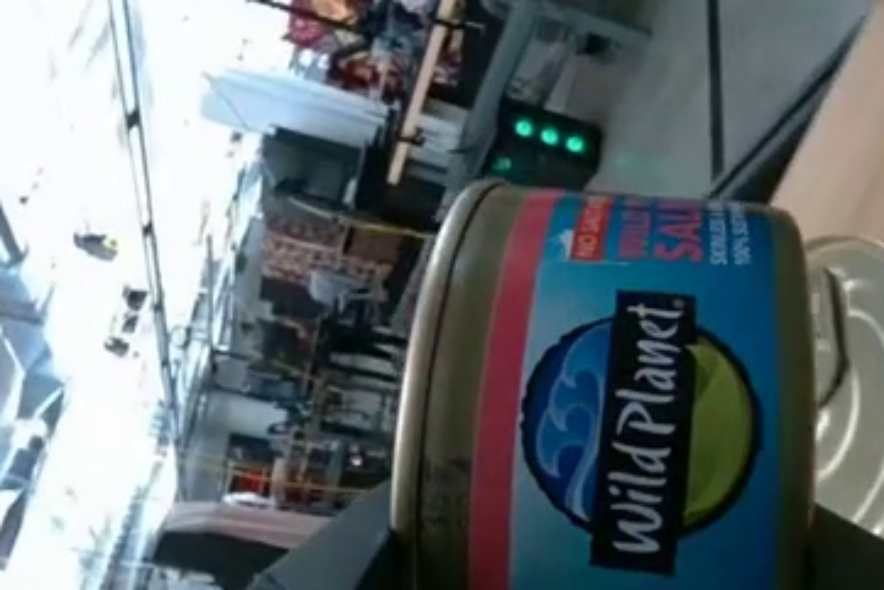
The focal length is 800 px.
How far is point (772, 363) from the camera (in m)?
0.09
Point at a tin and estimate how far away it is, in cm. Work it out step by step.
Position in the image: (603, 451)
Endpoints: (394, 458), (810, 482)
Size in the image = sqrt((810 - 394)^2 + (482 - 458)^2) = 417 px
Actual size: about 4.6 cm
Distance from the camera = focal length * actual size / size in the image = 800 * 4.6 / 417 = 8.8 cm
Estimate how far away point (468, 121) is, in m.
3.59
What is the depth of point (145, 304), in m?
4.28
